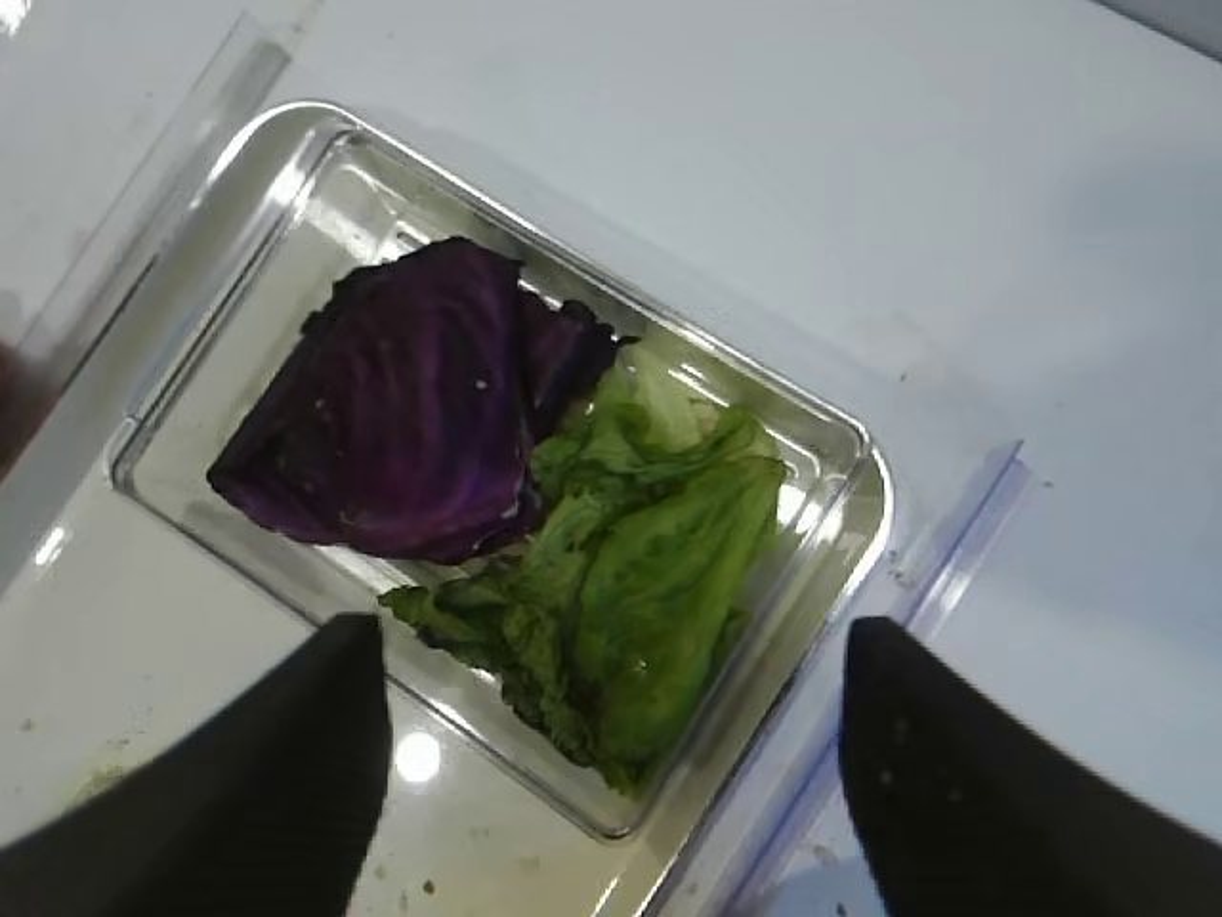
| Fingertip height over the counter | 19.2 cm. |
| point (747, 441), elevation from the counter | 1.9 cm. |
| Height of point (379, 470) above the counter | 4.1 cm. |
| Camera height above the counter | 31.4 cm. |
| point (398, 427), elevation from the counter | 4.5 cm. |
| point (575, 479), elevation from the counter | 3.1 cm. |
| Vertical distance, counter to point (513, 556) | 2.1 cm. |
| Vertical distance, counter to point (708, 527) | 3.4 cm. |
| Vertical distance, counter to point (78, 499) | 0.0 cm. |
